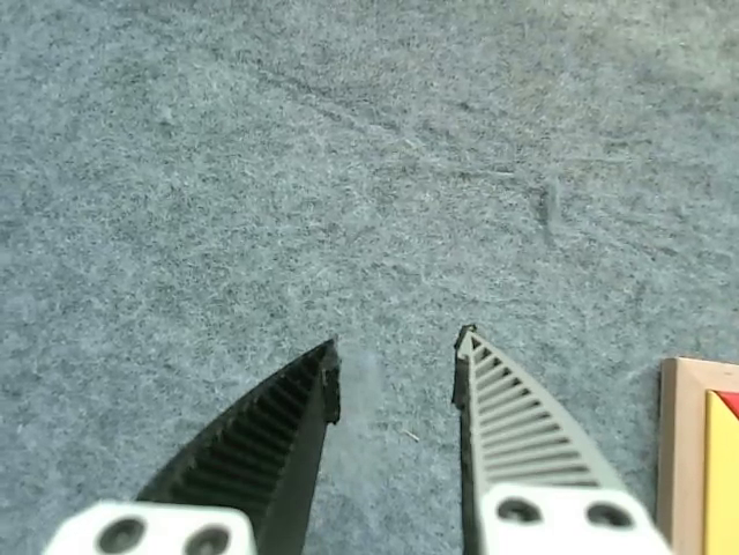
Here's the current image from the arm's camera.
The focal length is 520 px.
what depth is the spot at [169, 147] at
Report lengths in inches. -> About 7.4 inches
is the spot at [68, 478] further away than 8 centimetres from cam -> Yes
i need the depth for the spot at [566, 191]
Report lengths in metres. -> About 0.185 metres
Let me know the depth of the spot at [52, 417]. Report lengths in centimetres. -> About 17.0 centimetres
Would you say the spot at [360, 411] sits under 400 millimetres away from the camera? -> Yes
